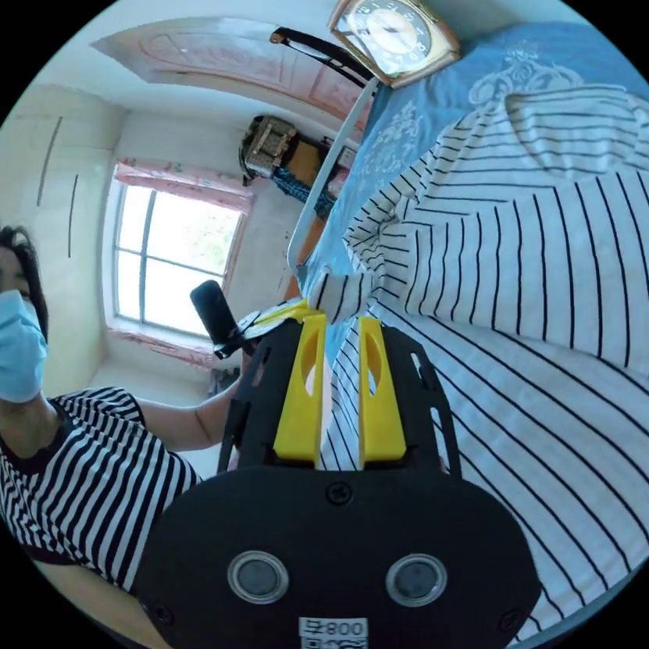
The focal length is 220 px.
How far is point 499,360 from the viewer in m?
0.191

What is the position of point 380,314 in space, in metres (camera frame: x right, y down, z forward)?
(0.109, -0.020, 0.413)

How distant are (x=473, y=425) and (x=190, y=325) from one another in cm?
495.8

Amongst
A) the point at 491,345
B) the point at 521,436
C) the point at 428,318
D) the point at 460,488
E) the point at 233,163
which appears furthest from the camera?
the point at 233,163

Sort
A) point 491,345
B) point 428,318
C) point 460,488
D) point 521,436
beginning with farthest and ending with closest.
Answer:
1. point 428,318
2. point 491,345
3. point 521,436
4. point 460,488

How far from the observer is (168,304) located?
3775mm

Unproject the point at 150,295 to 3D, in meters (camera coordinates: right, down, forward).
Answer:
(-3.480, -0.572, 3.566)

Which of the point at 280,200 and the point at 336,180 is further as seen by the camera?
the point at 280,200

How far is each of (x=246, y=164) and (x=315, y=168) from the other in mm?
804

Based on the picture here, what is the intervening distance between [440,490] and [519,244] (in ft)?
0.934

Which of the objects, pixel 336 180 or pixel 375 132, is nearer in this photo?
pixel 375 132

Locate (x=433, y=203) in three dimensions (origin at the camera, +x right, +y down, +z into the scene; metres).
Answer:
(0.196, -0.222, 0.332)

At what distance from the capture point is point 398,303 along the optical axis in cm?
37.2

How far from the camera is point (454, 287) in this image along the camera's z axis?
26.9cm

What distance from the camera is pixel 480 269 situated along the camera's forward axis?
23.4 cm

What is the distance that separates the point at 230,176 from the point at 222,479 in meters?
3.706

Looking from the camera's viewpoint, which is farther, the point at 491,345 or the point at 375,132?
the point at 375,132

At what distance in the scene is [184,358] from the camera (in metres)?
4.042

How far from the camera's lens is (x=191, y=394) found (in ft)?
13.709

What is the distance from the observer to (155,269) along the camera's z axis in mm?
3334

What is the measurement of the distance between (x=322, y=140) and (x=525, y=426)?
285.7cm

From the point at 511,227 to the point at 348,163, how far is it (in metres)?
2.462

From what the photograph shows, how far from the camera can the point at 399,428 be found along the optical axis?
64 mm
